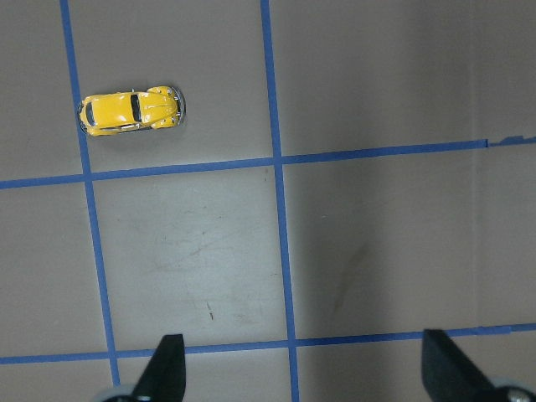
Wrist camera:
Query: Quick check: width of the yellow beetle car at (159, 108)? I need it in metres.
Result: Roughly 0.042 metres
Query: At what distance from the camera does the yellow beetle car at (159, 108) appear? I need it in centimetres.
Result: Roughly 44.9 centimetres
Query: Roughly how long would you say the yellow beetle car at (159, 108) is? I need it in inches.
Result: Roughly 4.9 inches
